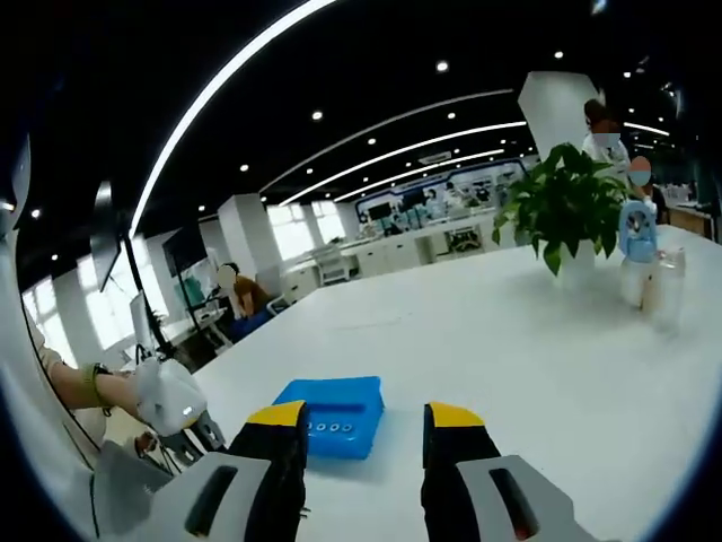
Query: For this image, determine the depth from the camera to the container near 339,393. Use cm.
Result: 35.6 cm.
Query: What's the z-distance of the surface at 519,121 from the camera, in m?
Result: Estimated at 3.083 m.
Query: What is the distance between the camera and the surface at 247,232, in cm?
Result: Maybe 363.1 cm.
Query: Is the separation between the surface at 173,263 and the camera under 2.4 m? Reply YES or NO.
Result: YES
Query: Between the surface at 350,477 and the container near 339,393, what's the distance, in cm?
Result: The distance is about 14.8 cm.
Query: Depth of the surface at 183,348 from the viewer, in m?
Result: Approximately 2.106 m.
